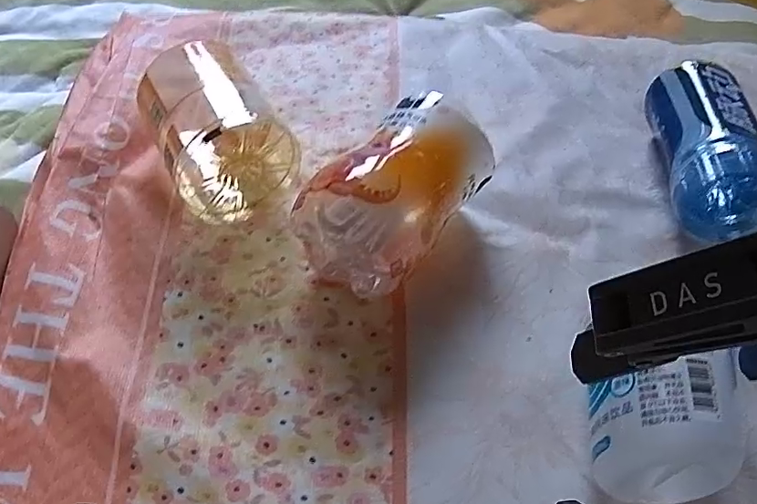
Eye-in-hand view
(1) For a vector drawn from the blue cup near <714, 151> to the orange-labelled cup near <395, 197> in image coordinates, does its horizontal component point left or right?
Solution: left
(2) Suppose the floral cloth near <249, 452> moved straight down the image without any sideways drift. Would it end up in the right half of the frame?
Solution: no
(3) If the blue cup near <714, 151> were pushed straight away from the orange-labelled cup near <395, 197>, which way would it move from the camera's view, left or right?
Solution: right
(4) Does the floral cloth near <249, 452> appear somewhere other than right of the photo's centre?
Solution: yes
